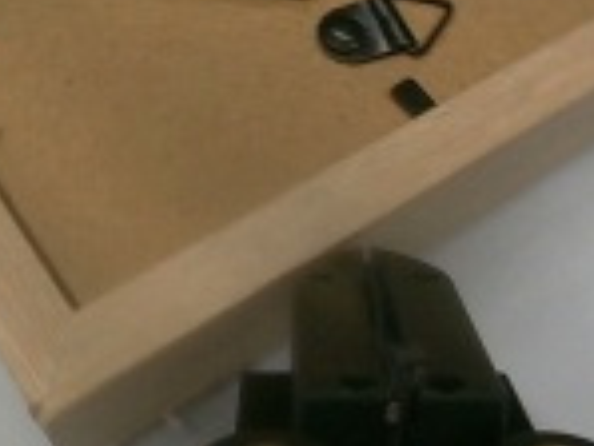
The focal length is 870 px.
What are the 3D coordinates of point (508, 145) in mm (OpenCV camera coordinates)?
(29, -11, 123)

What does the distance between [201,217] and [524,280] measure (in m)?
0.063

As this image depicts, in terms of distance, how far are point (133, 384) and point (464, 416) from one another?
0.032 meters

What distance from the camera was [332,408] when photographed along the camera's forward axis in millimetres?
73

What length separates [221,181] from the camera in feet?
0.316

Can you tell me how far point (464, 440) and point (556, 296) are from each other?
0.068 metres

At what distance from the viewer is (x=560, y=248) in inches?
5.51

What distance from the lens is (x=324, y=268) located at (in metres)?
0.089

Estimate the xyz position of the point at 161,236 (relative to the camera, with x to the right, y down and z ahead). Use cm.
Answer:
(-1.4, 0.2, 9.2)

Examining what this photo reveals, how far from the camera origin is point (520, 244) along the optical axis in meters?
0.139

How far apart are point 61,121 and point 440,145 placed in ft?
0.137

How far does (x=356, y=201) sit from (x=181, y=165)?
0.79 inches

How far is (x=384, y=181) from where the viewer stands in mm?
92

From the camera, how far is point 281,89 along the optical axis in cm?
10.4

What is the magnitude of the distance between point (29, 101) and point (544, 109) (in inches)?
2.79

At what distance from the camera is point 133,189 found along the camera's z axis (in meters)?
0.094

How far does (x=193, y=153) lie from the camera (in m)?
0.097

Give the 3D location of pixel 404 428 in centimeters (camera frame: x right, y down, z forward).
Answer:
(0.9, 1.8, 7.3)
